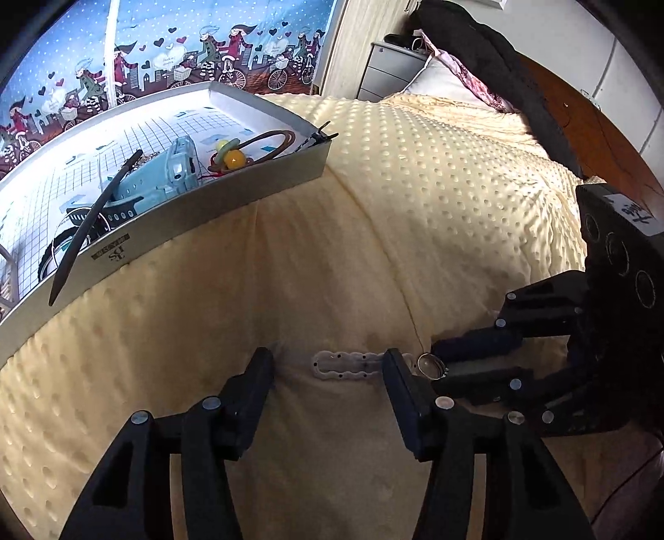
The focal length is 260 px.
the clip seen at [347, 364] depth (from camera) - 11.3 cm
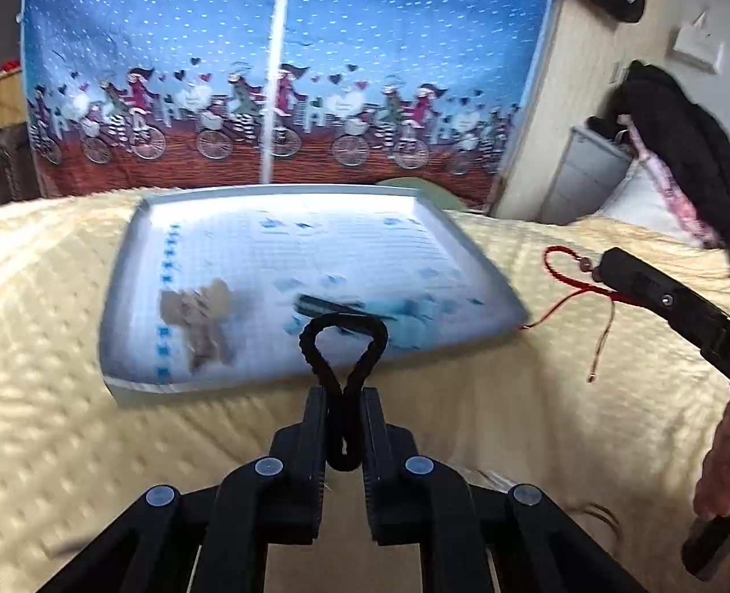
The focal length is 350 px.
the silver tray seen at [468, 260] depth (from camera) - 38.3 cm
